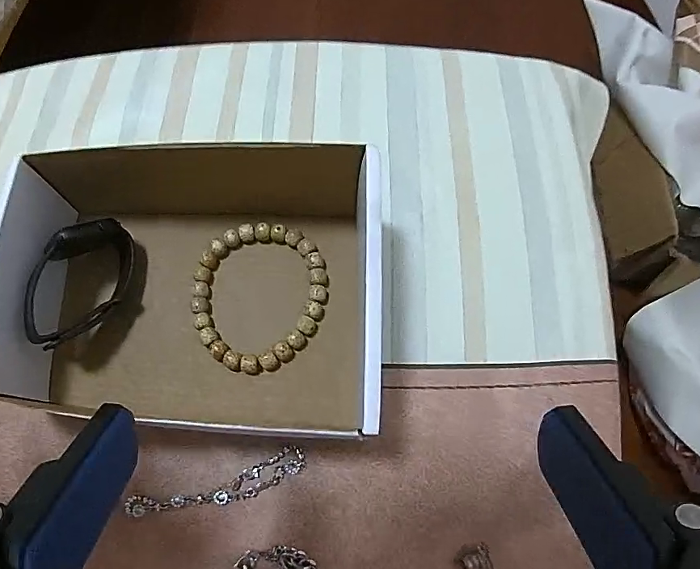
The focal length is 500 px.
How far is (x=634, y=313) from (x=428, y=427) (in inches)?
21.02

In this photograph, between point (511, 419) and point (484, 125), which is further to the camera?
point (484, 125)

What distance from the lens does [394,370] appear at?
251 millimetres

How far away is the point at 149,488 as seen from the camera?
0.228 m

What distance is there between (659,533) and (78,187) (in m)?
0.279

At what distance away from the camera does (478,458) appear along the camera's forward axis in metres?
0.237

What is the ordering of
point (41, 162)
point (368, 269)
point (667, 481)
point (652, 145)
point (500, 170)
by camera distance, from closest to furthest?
point (368, 269) < point (41, 162) < point (500, 170) < point (652, 145) < point (667, 481)

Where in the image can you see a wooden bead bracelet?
(260, 298)

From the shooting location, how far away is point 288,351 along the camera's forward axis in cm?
24.4

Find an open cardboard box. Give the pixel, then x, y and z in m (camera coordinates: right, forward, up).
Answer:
(371, 286), at (0.008, 0.188, -0.001)

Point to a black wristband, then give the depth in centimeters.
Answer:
(80, 282), 25.6 centimeters

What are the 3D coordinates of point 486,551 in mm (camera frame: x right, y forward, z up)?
(70, 222, -137)

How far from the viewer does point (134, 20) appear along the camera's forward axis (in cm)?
89.0

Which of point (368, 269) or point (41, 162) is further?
point (41, 162)

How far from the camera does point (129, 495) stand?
22.6 centimetres

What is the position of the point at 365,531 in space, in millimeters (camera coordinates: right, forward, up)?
(8, 226, -122)

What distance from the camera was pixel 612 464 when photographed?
8.3 cm

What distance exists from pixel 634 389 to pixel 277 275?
0.618 metres

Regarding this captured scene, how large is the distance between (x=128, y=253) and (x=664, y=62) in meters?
0.798

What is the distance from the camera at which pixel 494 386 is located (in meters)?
0.249

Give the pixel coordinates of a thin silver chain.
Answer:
[221, 495]
